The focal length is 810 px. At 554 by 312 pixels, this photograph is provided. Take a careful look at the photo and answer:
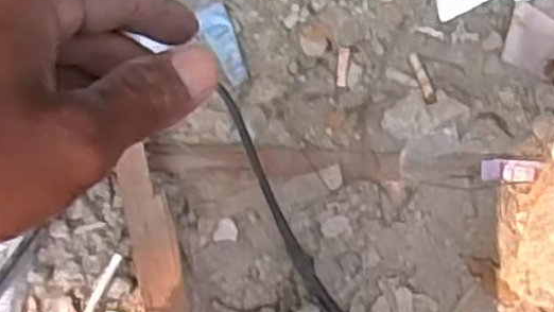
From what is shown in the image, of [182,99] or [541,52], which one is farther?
[541,52]

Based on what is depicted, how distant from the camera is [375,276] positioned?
1.906 ft

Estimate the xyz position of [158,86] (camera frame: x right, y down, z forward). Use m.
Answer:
(-0.039, -0.023, 0.274)

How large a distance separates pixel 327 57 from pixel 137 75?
1.155 feet

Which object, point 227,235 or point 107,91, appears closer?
point 107,91

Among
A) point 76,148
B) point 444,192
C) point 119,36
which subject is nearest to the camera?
point 76,148

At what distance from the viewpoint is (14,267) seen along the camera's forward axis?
602 mm

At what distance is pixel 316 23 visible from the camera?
2.021 ft

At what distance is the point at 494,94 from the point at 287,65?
0.522 feet

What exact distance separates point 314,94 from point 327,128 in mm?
28

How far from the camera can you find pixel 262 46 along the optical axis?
2.042 ft

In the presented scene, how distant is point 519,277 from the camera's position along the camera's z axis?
50.0 centimetres

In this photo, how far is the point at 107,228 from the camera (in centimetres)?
60.9

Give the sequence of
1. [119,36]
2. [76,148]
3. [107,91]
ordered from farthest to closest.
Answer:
1. [119,36]
2. [107,91]
3. [76,148]

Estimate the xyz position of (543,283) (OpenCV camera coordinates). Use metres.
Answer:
(0.163, 0.078, 0.480)

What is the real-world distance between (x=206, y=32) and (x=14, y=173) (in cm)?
39.8

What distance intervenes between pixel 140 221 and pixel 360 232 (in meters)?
0.160

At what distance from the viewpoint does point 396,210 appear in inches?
23.02

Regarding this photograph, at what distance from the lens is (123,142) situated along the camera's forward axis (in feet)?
0.852

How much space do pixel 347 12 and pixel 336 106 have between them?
7.4 centimetres

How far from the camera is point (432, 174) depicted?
23.16 inches

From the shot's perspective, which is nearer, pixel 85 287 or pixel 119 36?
pixel 119 36

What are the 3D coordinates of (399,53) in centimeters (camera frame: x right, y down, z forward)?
(9.4, -7.8, 60.7)
